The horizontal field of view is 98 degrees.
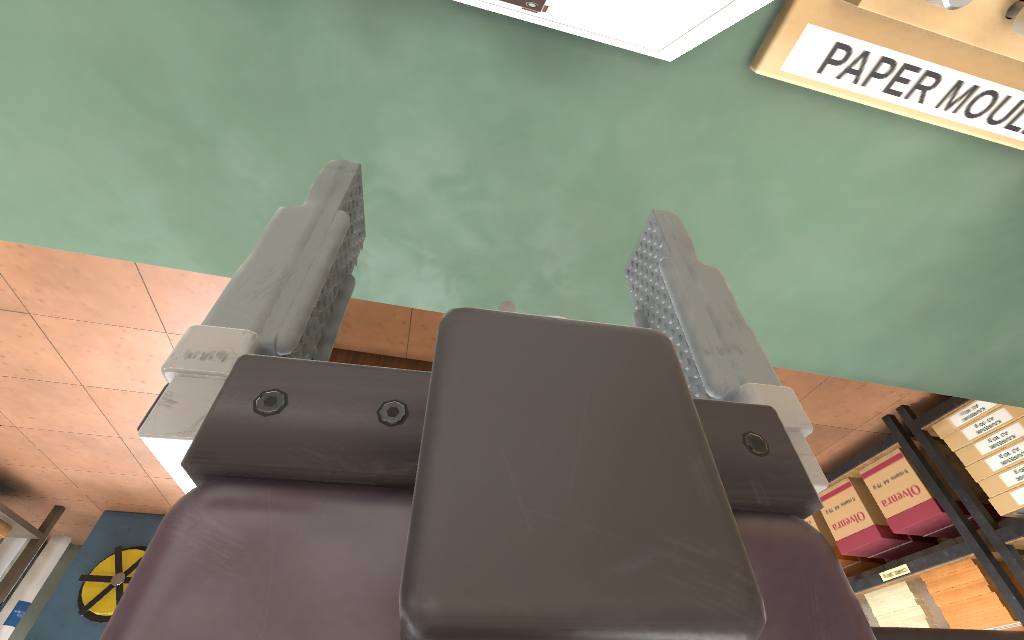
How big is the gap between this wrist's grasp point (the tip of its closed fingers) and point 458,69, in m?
0.097

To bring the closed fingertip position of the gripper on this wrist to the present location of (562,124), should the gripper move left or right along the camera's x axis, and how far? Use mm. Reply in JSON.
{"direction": "right", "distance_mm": 27}

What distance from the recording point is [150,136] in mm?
224

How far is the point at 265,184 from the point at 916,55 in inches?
12.43

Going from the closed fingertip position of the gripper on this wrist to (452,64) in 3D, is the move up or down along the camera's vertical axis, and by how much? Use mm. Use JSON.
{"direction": "up", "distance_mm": 82}

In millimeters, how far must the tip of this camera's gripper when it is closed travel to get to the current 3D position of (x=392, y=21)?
111

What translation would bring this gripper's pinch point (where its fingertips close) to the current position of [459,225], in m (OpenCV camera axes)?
(-0.029, -0.022, 0.108)

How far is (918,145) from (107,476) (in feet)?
10.408

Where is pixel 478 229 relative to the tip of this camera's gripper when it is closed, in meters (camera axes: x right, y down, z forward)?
(-0.018, -0.020, 0.110)

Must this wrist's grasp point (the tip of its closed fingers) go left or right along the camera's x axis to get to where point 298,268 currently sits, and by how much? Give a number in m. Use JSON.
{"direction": "left", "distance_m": 0.046}

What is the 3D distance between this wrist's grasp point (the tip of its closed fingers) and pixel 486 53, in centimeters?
9.6

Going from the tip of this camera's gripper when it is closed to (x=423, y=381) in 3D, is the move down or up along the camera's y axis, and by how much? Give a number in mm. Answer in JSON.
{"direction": "down", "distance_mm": 44}

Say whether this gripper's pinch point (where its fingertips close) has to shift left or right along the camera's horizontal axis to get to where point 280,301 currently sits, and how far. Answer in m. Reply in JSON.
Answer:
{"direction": "left", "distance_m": 0.046}

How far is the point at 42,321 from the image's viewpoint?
1.472m

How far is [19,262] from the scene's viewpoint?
4.260 feet

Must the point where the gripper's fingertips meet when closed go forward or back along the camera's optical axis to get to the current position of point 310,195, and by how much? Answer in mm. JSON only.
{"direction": "back", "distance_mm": 32}

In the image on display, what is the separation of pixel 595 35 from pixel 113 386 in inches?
88.15

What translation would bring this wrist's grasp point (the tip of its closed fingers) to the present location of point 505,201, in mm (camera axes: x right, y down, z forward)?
(-1, -33, 97)

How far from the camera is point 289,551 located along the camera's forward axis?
0.053 metres

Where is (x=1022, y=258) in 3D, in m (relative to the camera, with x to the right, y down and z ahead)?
(0.325, -0.039, 0.285)
